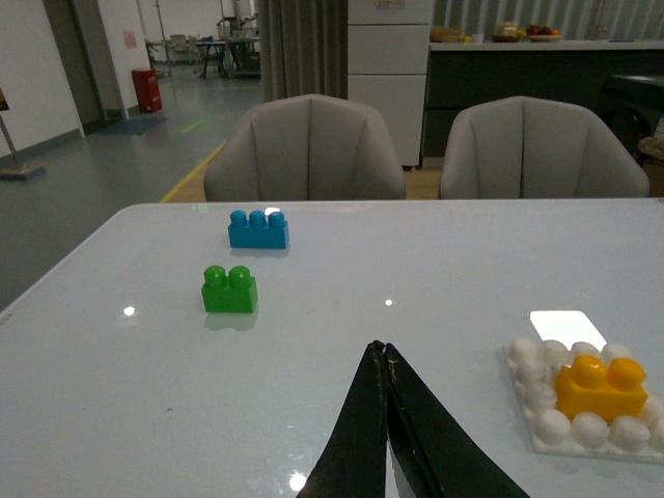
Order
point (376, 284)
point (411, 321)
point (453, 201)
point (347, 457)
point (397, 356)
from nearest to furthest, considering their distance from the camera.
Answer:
1. point (347, 457)
2. point (397, 356)
3. point (411, 321)
4. point (376, 284)
5. point (453, 201)

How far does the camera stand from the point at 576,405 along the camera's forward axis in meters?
0.362

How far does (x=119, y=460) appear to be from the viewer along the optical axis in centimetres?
35.9

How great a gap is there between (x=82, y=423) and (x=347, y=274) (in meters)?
0.377

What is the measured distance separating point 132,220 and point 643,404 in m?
0.840

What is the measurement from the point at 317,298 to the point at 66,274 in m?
0.403

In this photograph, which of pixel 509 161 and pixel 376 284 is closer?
pixel 376 284

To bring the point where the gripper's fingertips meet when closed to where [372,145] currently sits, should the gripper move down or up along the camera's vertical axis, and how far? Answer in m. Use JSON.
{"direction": "up", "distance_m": 0.277}

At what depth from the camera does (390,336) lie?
19.73 inches

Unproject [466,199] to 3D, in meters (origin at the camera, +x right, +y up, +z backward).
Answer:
(0.313, 0.130, -0.963)

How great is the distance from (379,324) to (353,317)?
0.113 ft

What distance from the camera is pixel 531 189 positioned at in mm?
981

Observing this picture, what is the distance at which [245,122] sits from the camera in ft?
3.285

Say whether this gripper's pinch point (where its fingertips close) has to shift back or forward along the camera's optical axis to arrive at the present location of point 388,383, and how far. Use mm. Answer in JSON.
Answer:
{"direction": "back", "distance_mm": 19}

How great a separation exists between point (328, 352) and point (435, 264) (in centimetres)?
26.3

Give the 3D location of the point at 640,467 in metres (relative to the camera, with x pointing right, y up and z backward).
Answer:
(0.257, -0.176, -0.343)

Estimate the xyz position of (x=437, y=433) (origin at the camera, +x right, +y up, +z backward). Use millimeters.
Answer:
(18, -30, -70)

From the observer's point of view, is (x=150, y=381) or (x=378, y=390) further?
(x=150, y=381)

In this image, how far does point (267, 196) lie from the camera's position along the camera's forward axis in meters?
1.045

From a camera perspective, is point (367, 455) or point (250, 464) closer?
point (367, 455)

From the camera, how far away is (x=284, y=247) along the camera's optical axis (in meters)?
0.694

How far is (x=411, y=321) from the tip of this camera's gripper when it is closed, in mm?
440

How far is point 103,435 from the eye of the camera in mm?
382

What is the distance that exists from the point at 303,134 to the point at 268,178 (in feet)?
0.461

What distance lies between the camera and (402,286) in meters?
0.598

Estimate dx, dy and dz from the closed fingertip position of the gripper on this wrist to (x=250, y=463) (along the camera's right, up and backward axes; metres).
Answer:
(-0.079, -0.157, -0.253)

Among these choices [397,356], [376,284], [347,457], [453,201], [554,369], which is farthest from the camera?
[453,201]
